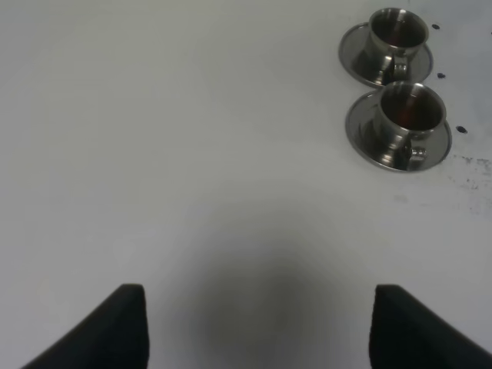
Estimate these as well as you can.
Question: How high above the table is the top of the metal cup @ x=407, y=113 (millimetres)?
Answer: About 56 mm.

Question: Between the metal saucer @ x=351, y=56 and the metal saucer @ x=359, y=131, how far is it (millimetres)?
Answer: About 108 mm.

